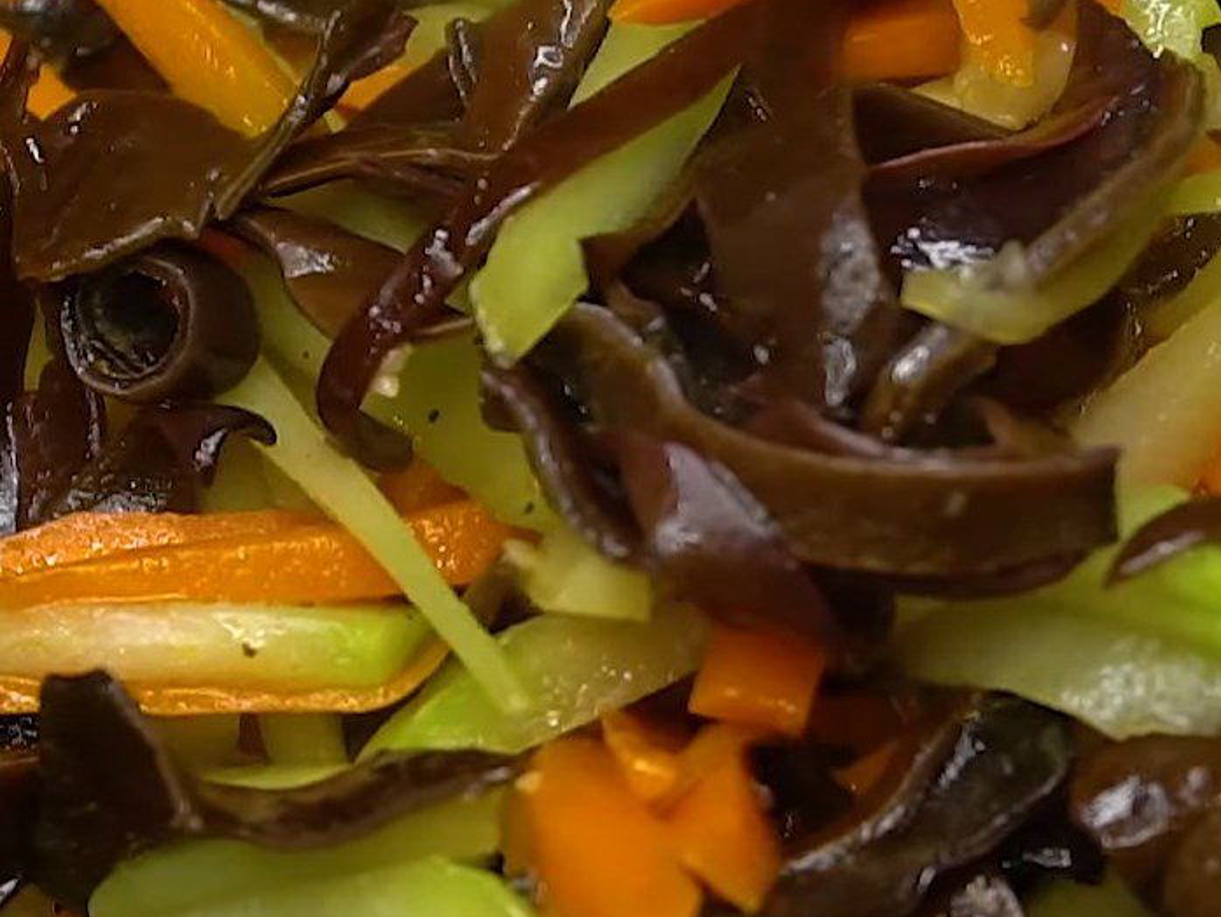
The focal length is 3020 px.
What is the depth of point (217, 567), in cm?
26.3
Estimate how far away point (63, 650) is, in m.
0.261
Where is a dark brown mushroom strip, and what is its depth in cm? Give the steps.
Location: (865, 496)
Endpoints: (550, 359), (1101, 543)
Apparent size = sqrt((1101 - 550)^2 + (543 - 359)^2) = 581 px
True size ≈ 4.6 cm
Depth = focal length * true size / apparent size = 3020 * 4.6 / 581 = 23.9 cm
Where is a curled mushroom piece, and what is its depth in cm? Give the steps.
Location: (160, 326)
Endpoints: (60, 329), (256, 322)
Apparent size = sqrt((256 - 60)^2 + (329 - 322)^2) = 196 px
True size ≈ 1.8 cm
Depth = focal length * true size / apparent size = 3020 * 1.8 / 196 = 27.7 cm
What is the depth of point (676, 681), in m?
0.255
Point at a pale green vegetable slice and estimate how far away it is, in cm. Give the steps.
Location: (289, 868)
Endpoints: (90, 903), (499, 823)
Apparent size = sqrt((499 - 90)^2 + (903 - 823)^2) = 417 px
True size ≈ 3.4 cm
Depth = focal length * true size / apparent size = 3020 * 3.4 / 417 = 24.6 cm
